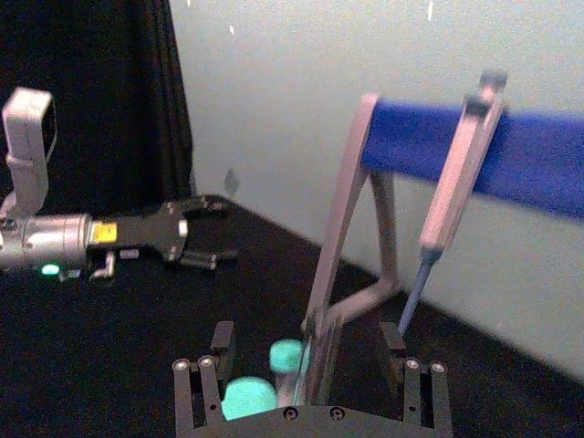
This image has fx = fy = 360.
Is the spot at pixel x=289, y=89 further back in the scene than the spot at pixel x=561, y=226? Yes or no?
Yes
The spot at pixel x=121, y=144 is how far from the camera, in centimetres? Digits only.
91.0
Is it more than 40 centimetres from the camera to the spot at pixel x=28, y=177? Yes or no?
No
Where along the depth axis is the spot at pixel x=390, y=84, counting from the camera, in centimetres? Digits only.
46.7
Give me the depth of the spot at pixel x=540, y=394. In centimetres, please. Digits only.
35.1
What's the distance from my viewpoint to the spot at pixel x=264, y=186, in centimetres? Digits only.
76.3
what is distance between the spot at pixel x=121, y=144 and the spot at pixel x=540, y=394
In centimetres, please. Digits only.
94.9
